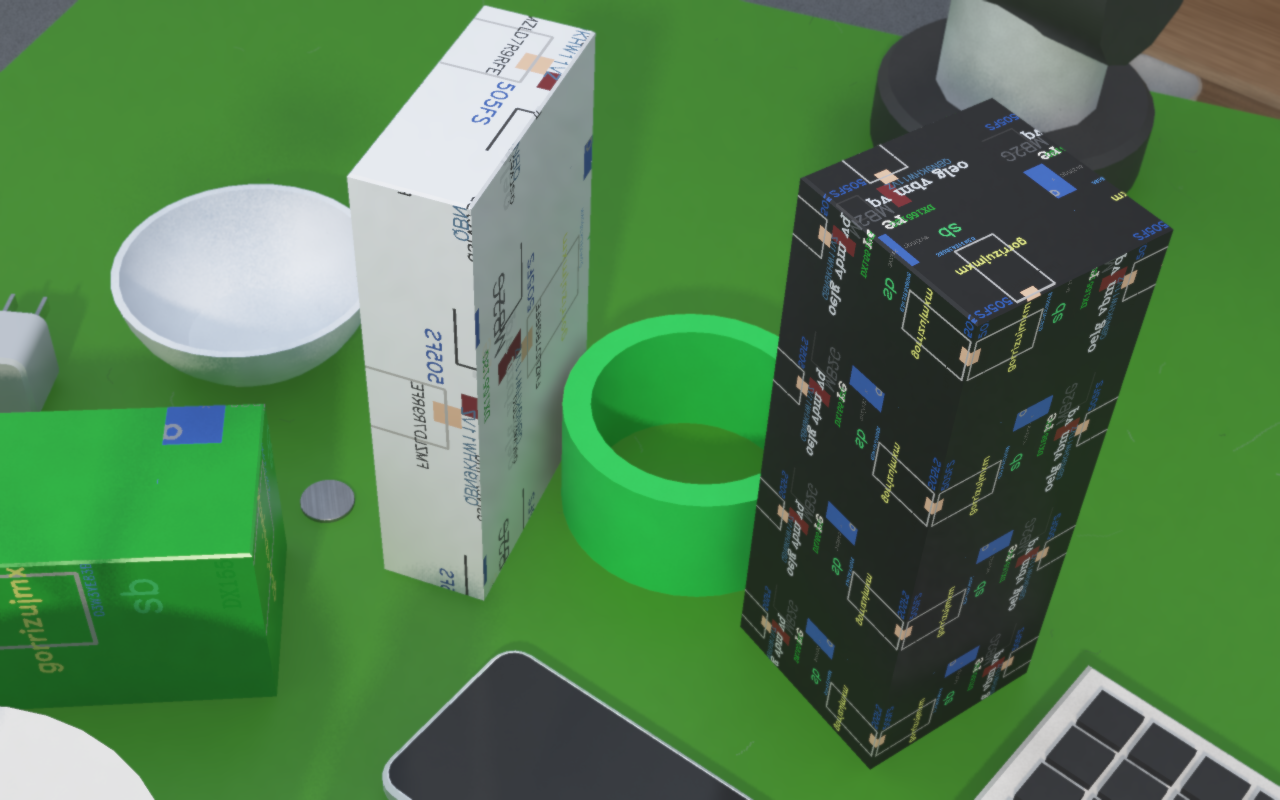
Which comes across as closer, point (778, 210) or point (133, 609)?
point (133, 609)

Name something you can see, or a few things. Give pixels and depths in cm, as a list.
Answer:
- bowl (241, 283): 71.5 cm
- coin (327, 501): 63.8 cm

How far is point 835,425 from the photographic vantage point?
50.3 cm

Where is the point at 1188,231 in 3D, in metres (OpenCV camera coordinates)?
(0.243, -0.075, 0.775)

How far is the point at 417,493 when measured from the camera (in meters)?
0.583

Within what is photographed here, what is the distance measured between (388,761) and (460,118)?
20.4 centimetres

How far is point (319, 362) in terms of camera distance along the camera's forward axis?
0.666 metres

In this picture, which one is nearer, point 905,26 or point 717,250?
point 717,250

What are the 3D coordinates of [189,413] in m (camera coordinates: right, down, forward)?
(-0.147, 0.004, 0.568)

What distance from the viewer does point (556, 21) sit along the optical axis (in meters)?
0.873

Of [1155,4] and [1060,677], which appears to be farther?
[1155,4]

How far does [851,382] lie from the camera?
487mm

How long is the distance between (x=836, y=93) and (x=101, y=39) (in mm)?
356

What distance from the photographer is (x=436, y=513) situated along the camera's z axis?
58.7 centimetres

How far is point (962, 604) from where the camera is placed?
1.738 ft

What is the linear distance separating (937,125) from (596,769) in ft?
0.746

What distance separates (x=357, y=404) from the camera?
677 mm

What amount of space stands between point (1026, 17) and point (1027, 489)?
28.6 cm
